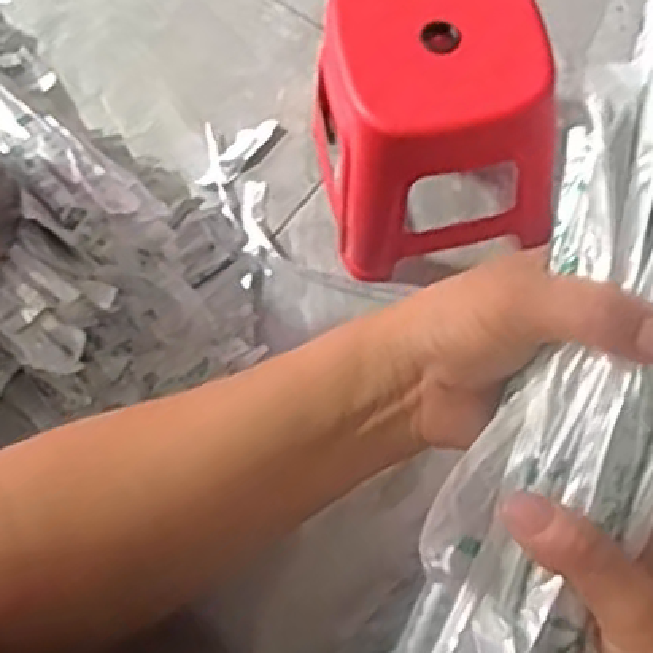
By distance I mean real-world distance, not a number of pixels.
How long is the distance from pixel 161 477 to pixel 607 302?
160mm

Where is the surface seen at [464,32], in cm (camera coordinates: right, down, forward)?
(16.5, -34.8, 115.9)

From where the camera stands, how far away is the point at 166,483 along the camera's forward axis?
342mm

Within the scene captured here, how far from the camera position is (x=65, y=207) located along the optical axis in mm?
580

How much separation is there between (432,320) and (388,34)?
912 mm

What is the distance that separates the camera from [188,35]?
1.54m

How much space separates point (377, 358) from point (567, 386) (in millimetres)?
67

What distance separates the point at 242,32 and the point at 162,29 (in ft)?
0.41

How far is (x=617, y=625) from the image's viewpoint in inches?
11.75

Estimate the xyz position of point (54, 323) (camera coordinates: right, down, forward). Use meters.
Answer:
(-0.152, -0.002, 0.571)

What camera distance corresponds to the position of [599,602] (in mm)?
298

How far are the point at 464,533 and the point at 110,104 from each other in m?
1.33

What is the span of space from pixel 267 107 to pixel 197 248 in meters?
0.82

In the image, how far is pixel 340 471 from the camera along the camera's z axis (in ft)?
1.15

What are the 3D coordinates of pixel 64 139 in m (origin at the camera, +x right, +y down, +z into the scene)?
(-0.157, -0.113, 0.611)

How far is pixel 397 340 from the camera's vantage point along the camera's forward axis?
0.34 meters

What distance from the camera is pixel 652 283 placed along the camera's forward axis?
0.30m

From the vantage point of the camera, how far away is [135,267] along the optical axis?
0.60m
